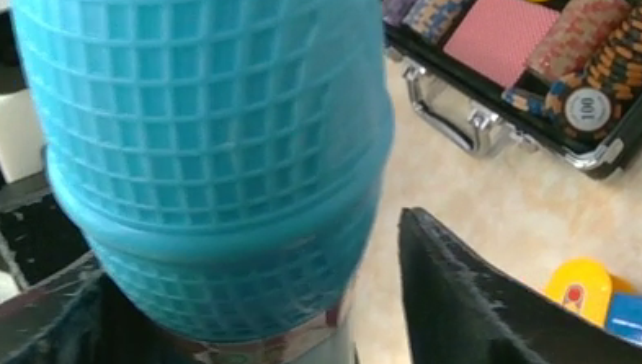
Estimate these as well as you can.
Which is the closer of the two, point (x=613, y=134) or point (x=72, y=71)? Point (x=72, y=71), it seems.
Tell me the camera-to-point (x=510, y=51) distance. I'd say 51.5 centimetres.
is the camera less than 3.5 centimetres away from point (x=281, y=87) No.
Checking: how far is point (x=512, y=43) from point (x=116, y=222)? approx 47.4 centimetres
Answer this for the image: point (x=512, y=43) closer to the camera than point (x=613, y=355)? No.
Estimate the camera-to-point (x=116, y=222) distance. Point (x=116, y=222) sits about 8.5 centimetres away.
